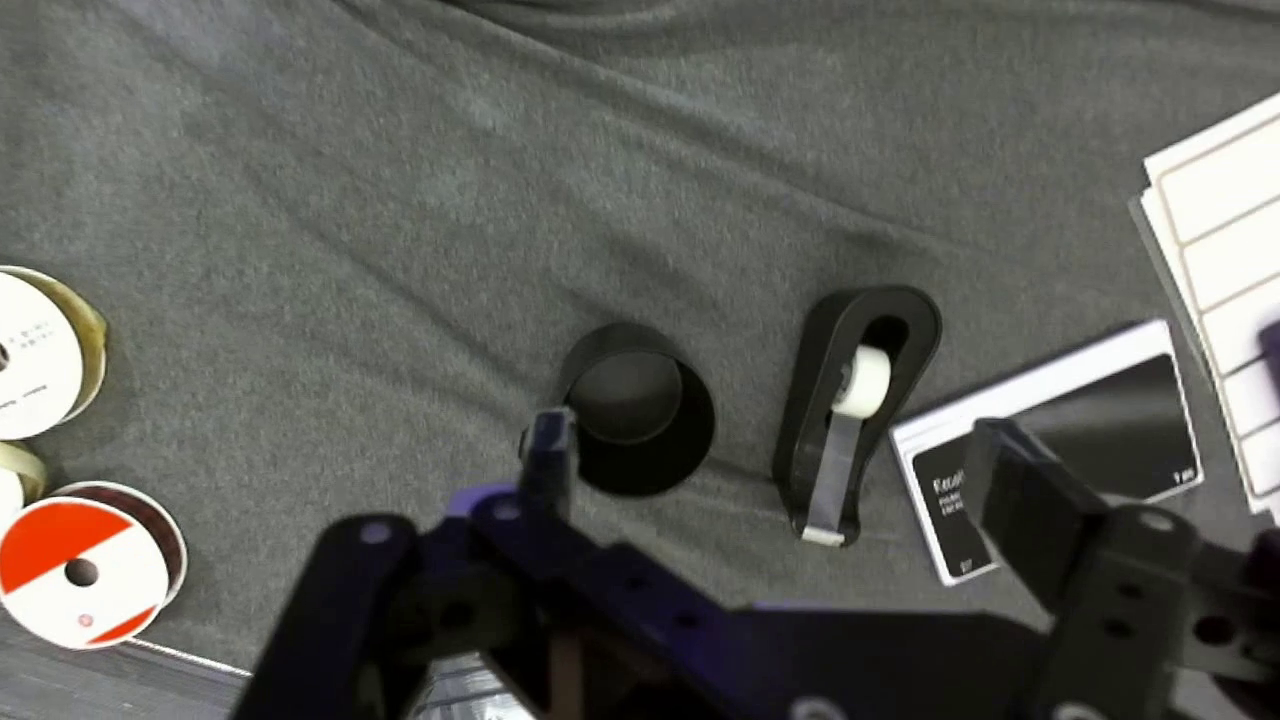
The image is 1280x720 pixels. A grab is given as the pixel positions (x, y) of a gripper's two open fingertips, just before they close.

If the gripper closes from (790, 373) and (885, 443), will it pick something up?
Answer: Yes

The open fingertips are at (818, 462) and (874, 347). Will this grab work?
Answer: No

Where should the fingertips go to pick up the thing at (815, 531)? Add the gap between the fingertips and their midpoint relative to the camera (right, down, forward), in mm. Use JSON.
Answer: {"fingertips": [[786, 391], [904, 419]], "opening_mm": 80, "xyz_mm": [128, 25, 456]}

